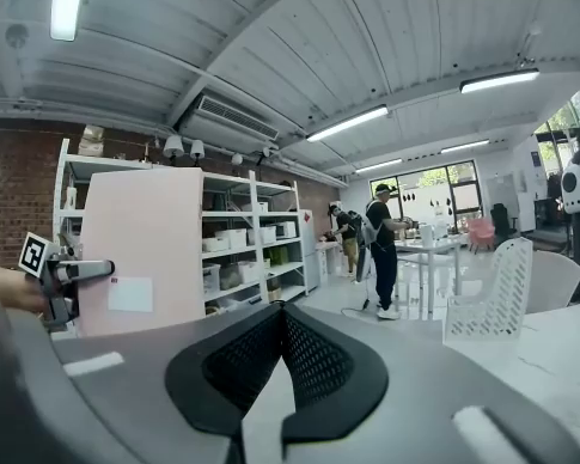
Q1. Please verify whether the lens is less than 2.3 m from pixel (264, 47).
A1. yes

Q2. I'd like the distance from the camera to pixel (287, 145). No need to be exact. Reply in plain English.
A2. Roughly 3.1 m from the viewpoint.

Q3. Can you tell me which is farther away, pixel (225, 105) or pixel (336, 301)? Reply in plain English.
A3. That's pixel (336, 301).

